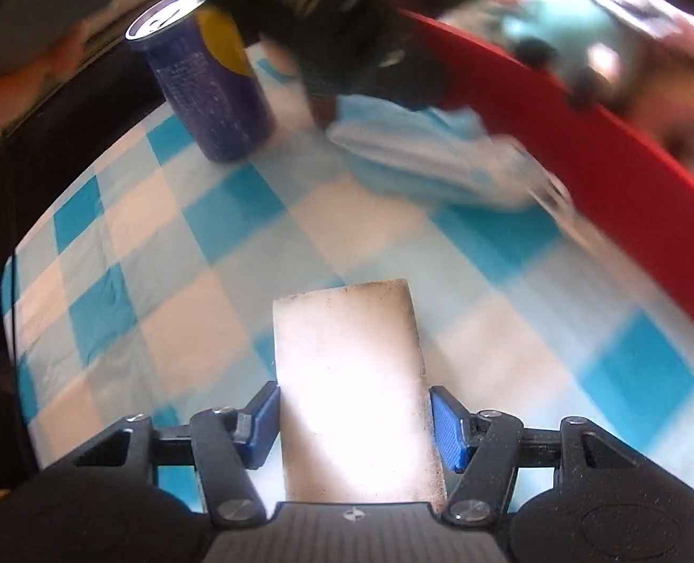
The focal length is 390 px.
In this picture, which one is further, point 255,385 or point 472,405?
point 255,385

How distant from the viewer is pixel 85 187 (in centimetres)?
28.5

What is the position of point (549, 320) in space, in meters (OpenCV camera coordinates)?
(0.095, 0.017, 0.169)

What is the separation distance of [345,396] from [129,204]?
230 millimetres

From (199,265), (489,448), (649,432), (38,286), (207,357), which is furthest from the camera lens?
(38,286)

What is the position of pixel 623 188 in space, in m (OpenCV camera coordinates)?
(0.127, -0.045, 0.147)

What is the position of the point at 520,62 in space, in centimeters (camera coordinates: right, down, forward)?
(7.9, -10.2, 14.9)

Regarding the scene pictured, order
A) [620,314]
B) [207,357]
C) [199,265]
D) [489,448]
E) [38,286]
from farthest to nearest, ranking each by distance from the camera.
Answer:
[38,286] → [199,265] → [207,357] → [620,314] → [489,448]

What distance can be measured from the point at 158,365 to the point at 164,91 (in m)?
0.16

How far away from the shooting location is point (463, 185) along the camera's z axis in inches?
7.37

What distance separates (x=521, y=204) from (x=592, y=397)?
10.6cm

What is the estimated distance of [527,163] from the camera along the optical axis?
0.17 metres

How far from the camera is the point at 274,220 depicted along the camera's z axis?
0.22 m

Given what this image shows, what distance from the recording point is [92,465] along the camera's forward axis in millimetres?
64

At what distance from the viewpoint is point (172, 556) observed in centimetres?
4.1

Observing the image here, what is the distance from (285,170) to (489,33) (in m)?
0.15

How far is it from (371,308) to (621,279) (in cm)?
13.5

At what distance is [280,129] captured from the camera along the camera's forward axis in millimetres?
257

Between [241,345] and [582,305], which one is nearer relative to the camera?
[582,305]

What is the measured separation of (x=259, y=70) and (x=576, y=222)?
271 millimetres

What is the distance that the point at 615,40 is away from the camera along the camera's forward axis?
132 mm

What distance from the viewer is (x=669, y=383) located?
13.9cm

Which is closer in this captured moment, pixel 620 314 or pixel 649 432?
pixel 649 432
